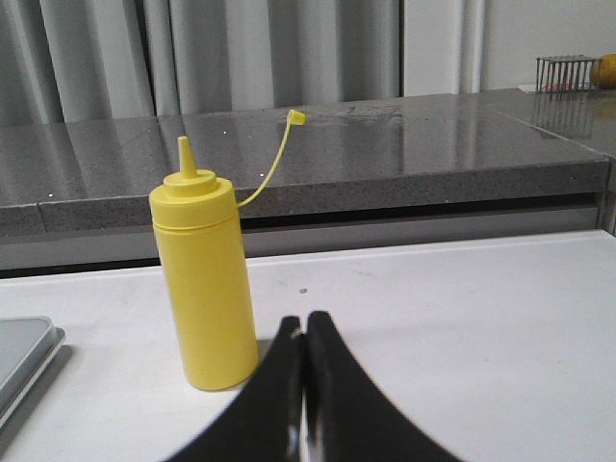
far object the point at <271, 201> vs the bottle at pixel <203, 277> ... The point at <271, 201>.
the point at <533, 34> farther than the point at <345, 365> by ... 100.9 centimeters.
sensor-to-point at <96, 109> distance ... 116.1 centimeters.
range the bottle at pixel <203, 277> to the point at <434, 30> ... 94.9 centimeters.
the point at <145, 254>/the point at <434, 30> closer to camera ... The point at <145, 254>.
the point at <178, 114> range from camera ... 114.2 centimeters.
